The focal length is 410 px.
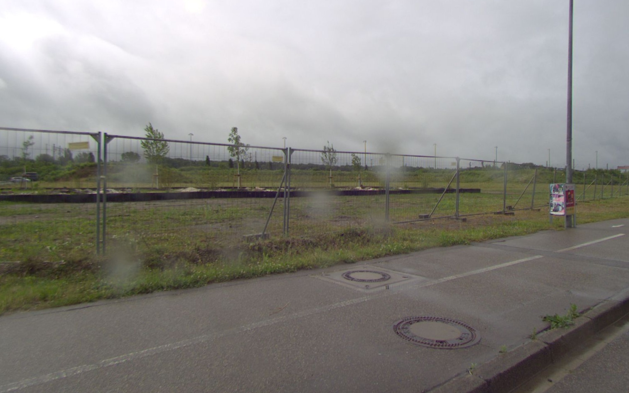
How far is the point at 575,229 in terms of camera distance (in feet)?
35.7

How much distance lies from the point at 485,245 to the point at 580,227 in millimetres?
4872

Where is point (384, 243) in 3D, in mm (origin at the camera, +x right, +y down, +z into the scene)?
(1346, 859, 7850)

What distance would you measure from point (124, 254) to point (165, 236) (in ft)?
9.38

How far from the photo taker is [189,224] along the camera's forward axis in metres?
13.3

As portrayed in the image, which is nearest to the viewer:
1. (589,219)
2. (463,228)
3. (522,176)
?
(463,228)

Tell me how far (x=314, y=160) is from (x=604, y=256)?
568 cm

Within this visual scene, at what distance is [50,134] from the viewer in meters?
5.86

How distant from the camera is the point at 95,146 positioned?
20.3ft

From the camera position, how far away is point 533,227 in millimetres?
10725

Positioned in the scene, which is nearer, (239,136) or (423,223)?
(423,223)

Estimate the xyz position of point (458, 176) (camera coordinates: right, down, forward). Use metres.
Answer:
(4.67, -0.63, 13.13)

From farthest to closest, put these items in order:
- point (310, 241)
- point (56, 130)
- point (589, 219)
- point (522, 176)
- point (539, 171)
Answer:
1. point (539, 171)
2. point (522, 176)
3. point (589, 219)
4. point (310, 241)
5. point (56, 130)

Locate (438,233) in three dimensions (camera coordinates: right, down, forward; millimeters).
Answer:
(2762, 792, 9108)

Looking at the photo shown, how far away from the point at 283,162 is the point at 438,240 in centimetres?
352

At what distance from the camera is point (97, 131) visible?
604 cm

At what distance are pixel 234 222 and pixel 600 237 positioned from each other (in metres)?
9.68

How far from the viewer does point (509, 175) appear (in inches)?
609

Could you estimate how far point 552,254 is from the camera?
7350mm

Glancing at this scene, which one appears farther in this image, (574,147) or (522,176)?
(522,176)

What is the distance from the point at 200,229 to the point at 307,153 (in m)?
3.92

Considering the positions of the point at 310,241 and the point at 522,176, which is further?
the point at 522,176

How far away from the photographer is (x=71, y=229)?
11370 mm
